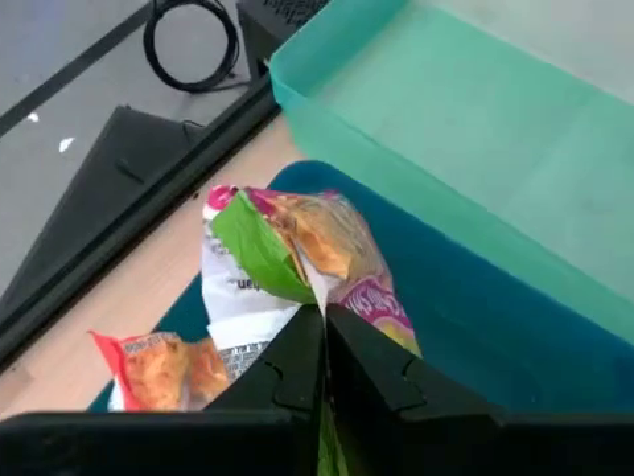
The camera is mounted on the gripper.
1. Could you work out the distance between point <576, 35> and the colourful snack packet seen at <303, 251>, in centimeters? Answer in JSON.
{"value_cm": 29.8}
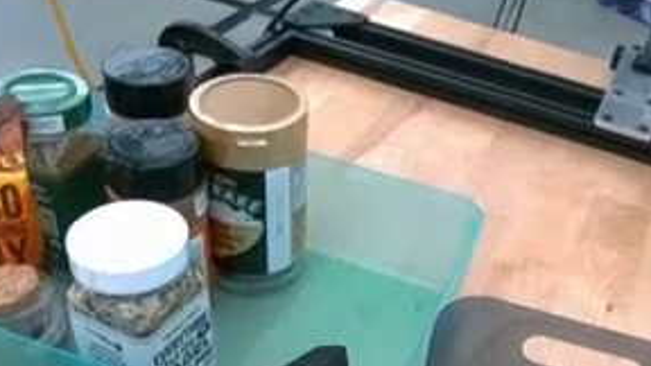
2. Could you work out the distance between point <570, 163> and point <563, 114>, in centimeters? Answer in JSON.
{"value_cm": 5.2}
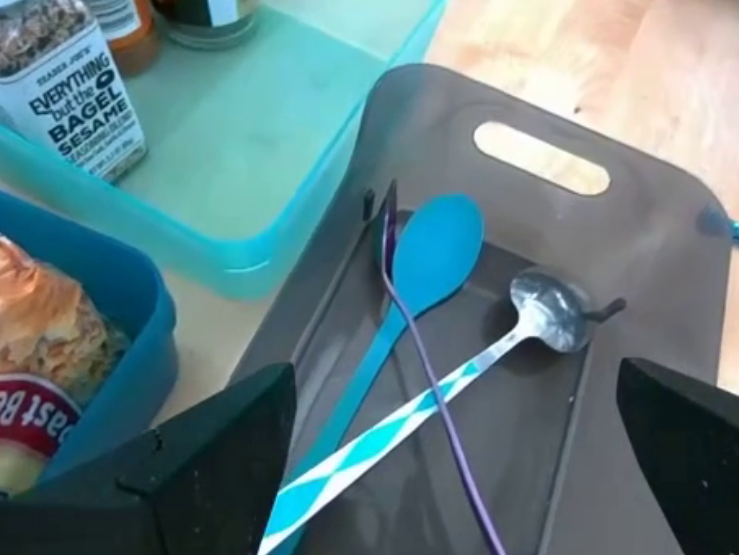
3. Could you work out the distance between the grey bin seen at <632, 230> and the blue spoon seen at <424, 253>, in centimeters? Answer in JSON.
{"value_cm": 8.7}
